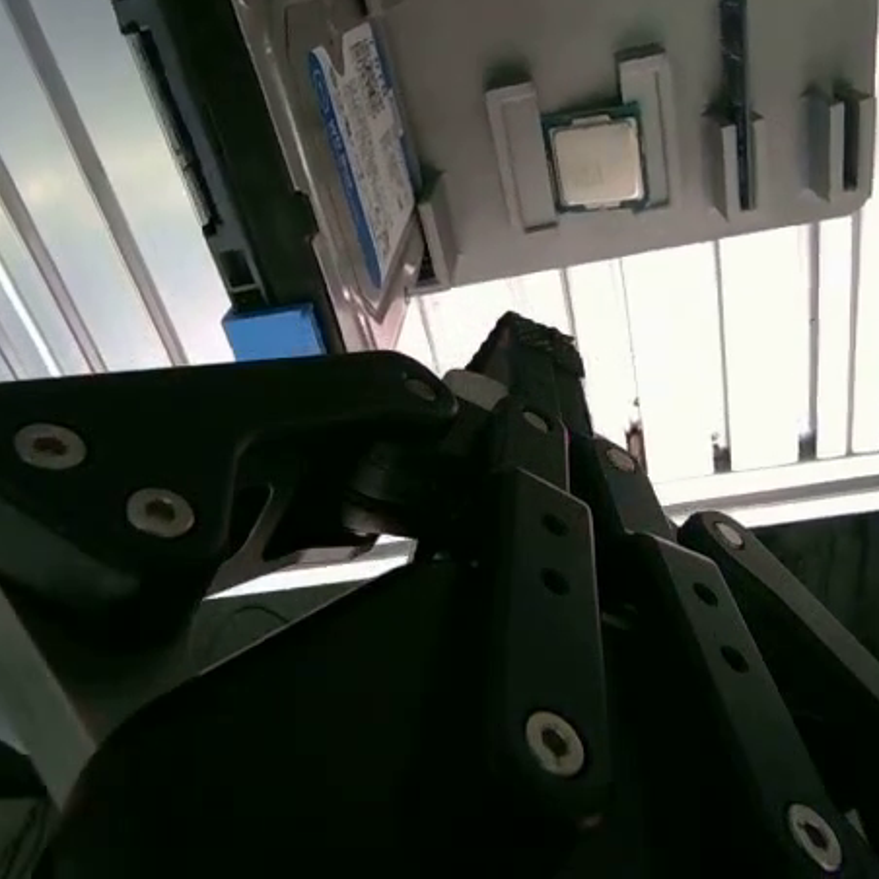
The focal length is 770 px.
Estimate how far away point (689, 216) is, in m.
0.301
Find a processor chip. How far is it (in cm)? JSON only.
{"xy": [596, 150], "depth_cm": 28.1}
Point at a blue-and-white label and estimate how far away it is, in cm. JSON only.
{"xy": [358, 109], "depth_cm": 21.1}
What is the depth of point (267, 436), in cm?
9.3
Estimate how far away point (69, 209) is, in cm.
31.9
